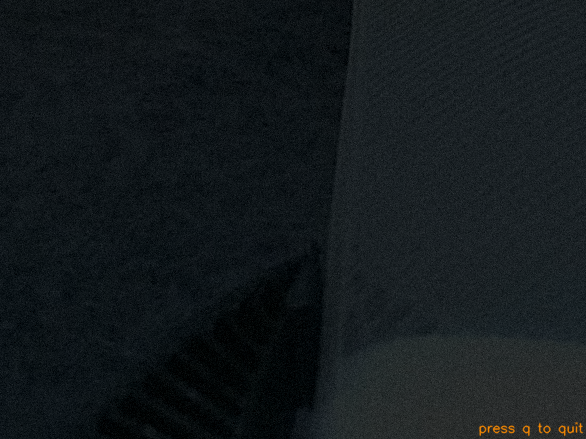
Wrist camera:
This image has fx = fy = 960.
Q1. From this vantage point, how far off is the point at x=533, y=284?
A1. approximately 19.0 centimetres

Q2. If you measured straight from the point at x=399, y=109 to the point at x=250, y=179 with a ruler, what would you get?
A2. approximately 4.6 centimetres

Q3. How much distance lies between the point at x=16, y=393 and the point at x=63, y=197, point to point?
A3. approximately 4.9 centimetres

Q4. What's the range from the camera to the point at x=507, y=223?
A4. approximately 19.6 centimetres

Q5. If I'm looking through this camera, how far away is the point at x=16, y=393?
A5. approximately 22.0 centimetres

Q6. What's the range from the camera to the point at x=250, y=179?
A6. approximately 23.9 centimetres

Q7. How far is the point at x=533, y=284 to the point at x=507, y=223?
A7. approximately 1.4 centimetres

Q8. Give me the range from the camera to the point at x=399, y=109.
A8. approximately 21.2 centimetres

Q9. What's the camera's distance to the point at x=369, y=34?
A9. approximately 22.6 centimetres

